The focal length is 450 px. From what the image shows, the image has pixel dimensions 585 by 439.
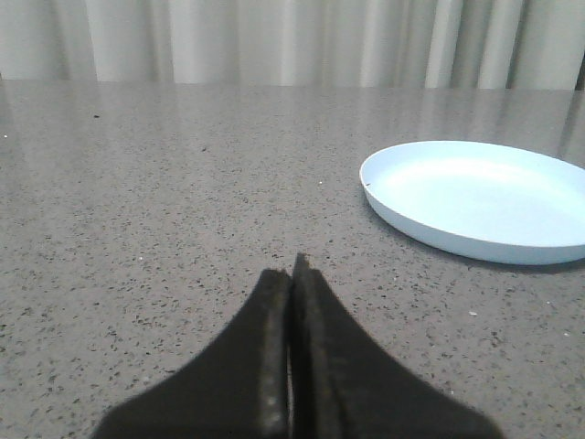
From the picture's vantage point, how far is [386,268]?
0.879ft

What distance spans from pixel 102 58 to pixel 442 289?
2.183ft

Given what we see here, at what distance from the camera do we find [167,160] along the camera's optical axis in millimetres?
424

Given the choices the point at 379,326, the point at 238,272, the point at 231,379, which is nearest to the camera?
the point at 231,379

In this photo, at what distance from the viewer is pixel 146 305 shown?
23.4 centimetres

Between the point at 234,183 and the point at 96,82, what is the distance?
486 millimetres

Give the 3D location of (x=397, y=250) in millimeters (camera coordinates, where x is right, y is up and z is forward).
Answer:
(66, -32, 286)

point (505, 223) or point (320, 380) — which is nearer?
point (320, 380)

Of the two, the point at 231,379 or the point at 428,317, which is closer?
the point at 231,379

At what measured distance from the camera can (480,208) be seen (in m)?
0.340

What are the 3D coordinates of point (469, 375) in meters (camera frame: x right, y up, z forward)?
(0.076, -0.076, 0.196)

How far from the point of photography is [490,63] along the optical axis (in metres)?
0.729

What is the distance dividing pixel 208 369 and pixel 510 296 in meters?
0.221

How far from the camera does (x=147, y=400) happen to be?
0.061 m

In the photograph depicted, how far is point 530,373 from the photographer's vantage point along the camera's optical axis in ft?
0.648

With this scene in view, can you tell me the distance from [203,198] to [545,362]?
9.75 inches

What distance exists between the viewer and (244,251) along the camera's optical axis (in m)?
0.282

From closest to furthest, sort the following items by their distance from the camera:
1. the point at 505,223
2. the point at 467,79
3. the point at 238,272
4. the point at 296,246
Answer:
the point at 238,272, the point at 296,246, the point at 505,223, the point at 467,79

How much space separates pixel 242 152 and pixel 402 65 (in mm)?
412

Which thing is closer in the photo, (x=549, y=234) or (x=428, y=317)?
(x=428, y=317)

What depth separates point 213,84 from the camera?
0.742 meters

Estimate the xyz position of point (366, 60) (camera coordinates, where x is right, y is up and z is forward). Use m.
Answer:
(0.118, 0.224, 0.727)

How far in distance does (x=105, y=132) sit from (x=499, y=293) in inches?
16.83
